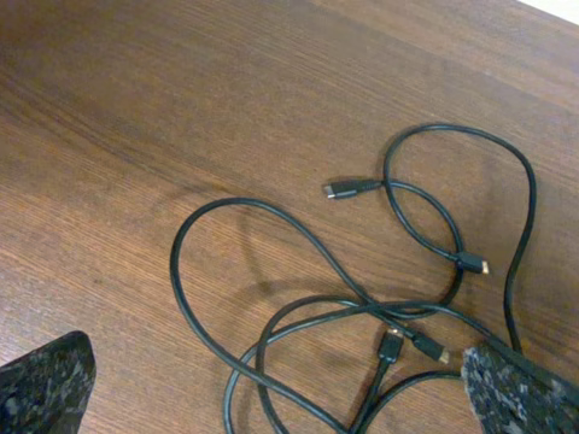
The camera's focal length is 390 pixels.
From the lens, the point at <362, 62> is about 409 mm away.
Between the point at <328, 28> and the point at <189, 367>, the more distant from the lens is the point at <328, 28>.
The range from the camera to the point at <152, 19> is 394 mm.
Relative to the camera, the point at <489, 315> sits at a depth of 316 mm.
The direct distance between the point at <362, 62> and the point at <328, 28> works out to 56 mm.
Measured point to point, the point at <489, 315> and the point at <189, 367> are 237 mm apart.
